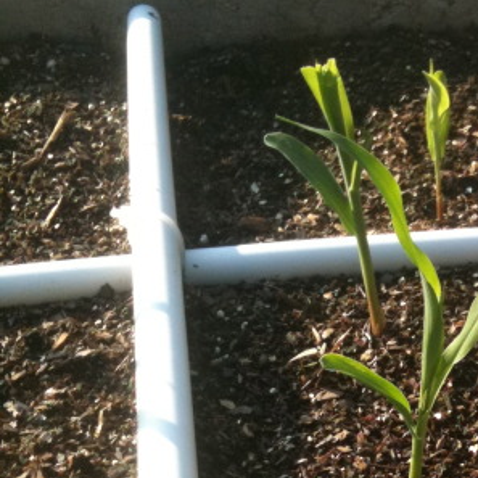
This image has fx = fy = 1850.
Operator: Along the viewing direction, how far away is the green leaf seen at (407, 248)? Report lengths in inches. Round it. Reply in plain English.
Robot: The distance from the camera to the green leaf seen at (407, 248) is 24 inches.
